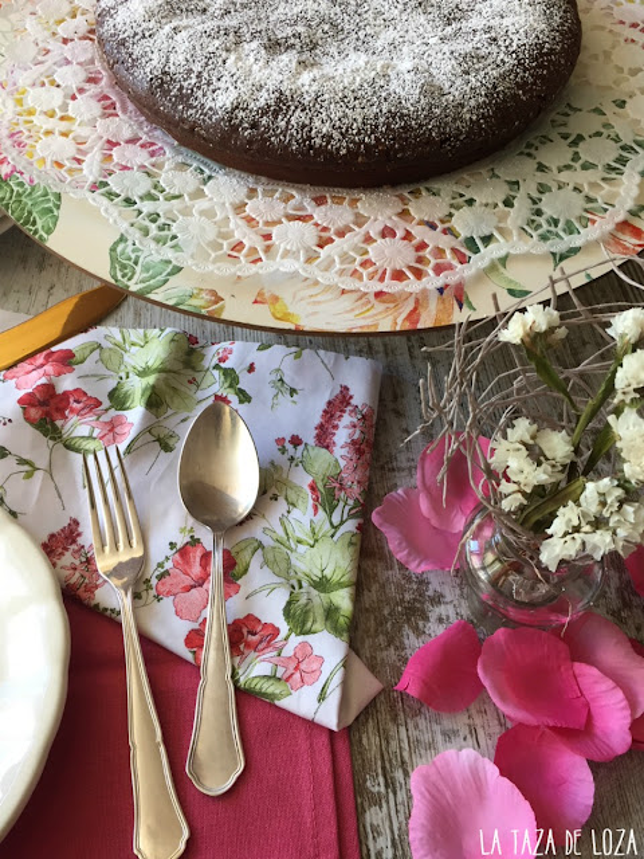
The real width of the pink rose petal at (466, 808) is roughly 4.7 centimetres.
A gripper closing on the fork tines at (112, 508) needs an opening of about 2.0 centimetres.
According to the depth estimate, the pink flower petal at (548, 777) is 48.5 centimetres from the camera.
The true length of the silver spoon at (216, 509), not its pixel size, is 17.9 centimetres.
